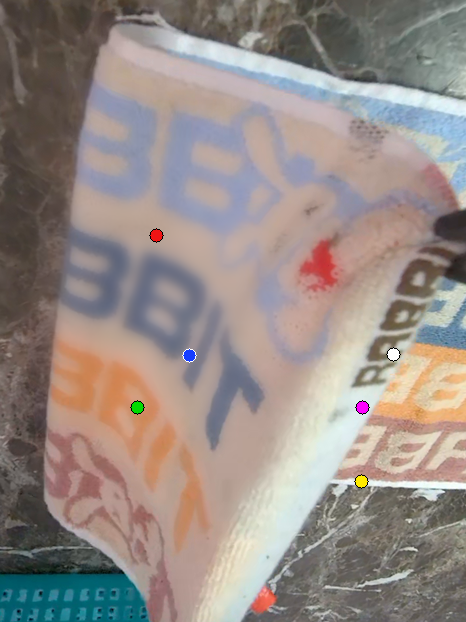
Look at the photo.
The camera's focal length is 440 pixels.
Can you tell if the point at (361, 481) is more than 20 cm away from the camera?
Yes.
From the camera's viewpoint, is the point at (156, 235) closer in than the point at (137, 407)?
Yes.
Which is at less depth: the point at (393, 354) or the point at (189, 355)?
The point at (393, 354).
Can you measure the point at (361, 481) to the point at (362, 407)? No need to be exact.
25 cm.
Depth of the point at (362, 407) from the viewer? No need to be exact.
12 cm.
